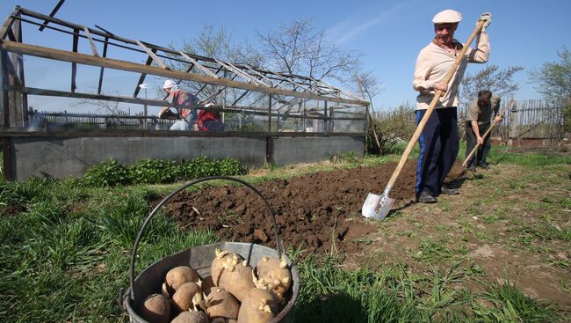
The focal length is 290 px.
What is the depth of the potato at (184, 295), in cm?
121.7
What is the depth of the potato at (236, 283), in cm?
129.6
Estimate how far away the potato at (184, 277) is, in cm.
132.4
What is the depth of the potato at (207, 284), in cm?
145.7
